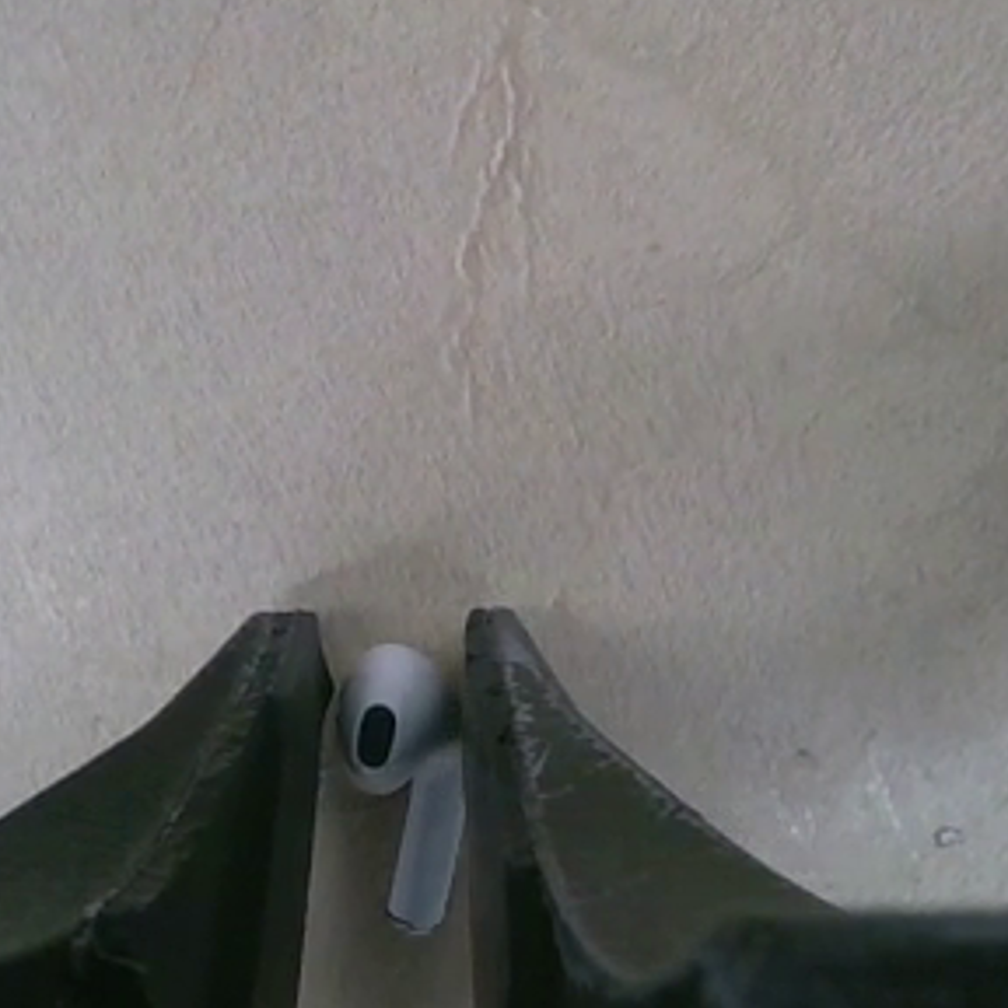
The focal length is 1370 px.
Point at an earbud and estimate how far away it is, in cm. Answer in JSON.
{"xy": [397, 705], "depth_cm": 15.2}
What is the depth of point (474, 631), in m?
0.134
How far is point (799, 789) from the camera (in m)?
0.155
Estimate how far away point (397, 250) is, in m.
0.151
